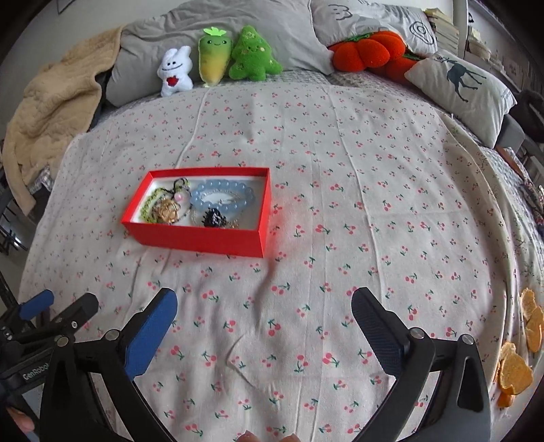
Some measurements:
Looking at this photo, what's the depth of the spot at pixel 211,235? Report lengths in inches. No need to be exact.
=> 8 inches
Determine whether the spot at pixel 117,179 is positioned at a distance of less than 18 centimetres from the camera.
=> no
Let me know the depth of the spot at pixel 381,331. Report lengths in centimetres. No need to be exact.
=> 7 centimetres
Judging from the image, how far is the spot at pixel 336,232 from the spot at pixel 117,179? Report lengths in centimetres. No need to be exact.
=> 42 centimetres
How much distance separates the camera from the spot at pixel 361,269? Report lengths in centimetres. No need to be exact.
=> 21 centimetres
